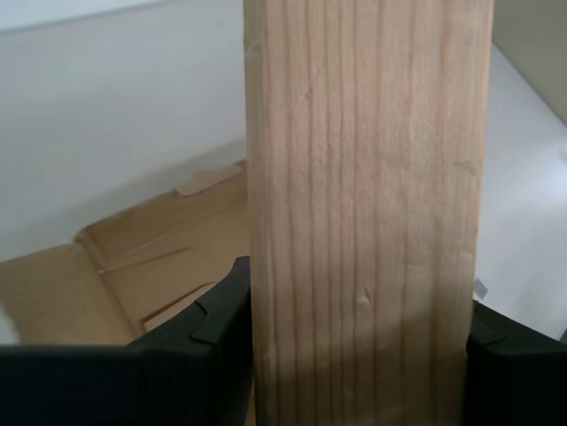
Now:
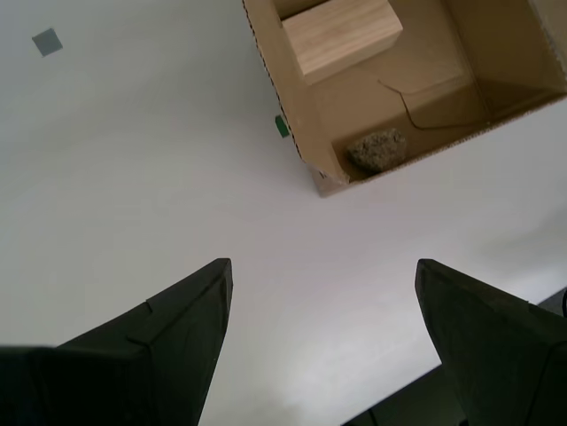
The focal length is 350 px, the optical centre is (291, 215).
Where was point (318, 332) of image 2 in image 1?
out of view
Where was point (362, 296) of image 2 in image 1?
out of view
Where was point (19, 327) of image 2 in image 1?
out of view
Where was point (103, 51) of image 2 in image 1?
out of view
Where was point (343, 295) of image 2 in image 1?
out of view
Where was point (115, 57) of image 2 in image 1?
out of view
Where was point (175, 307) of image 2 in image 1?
on the gripper
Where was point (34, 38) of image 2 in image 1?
out of view
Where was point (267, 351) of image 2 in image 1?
out of view
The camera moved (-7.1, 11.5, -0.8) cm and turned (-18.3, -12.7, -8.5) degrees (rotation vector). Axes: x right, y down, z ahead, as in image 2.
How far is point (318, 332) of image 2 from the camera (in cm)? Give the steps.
Match in image 1: out of view, so can't triangulate
Depth by eye ≈ 38.8 cm
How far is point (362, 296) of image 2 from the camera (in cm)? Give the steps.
Match in image 1: out of view, so can't triangulate
Depth by eye ≈ 39.7 cm
